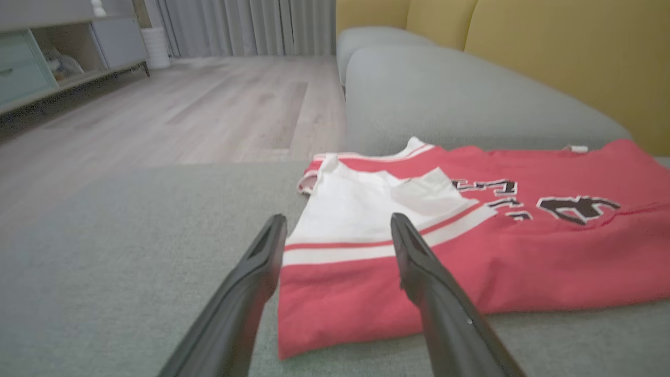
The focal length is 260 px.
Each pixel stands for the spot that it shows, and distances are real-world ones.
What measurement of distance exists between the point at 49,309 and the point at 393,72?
0.825m

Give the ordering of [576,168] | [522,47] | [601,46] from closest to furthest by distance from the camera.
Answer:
[576,168], [601,46], [522,47]

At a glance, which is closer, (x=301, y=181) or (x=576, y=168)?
(x=301, y=181)

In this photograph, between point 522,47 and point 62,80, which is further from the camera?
point 62,80

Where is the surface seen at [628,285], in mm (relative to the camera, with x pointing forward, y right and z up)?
(143, 176, -57)

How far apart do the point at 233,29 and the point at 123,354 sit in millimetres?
3643

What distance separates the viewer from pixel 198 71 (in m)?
2.494

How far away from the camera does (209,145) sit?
1192 mm

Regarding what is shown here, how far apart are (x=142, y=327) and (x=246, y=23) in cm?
359.2

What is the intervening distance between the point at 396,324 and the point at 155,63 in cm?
322.7

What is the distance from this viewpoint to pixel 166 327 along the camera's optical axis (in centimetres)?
14.2

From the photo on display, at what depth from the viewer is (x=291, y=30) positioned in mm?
3072

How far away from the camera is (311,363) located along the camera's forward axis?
12.5cm

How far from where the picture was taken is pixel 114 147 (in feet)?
3.873

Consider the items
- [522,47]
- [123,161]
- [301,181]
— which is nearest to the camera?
[301,181]

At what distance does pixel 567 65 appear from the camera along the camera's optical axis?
0.726 meters

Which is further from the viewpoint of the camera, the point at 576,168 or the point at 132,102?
the point at 132,102

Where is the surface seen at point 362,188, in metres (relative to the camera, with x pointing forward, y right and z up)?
(0.219, 0.023, 0.000)

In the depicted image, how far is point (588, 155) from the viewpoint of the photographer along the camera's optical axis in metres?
0.327

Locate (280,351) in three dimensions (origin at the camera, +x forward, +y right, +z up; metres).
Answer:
(0.123, -0.027, -0.079)

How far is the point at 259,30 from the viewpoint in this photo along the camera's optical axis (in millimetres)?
3063

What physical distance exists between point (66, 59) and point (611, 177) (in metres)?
2.682

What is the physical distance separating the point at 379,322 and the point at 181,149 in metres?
1.264
